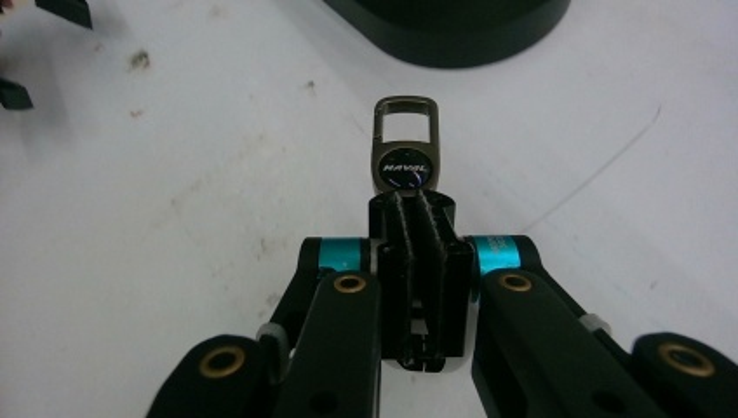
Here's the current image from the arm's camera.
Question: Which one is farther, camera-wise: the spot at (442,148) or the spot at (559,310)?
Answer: The spot at (442,148).

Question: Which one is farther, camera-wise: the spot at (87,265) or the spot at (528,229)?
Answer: The spot at (87,265).

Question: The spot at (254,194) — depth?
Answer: About 9.2in.

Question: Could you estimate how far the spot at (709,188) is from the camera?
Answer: About 7.3in.

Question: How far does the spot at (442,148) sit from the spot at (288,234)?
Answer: About 4.0in.

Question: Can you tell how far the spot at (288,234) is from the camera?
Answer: About 8.6in.

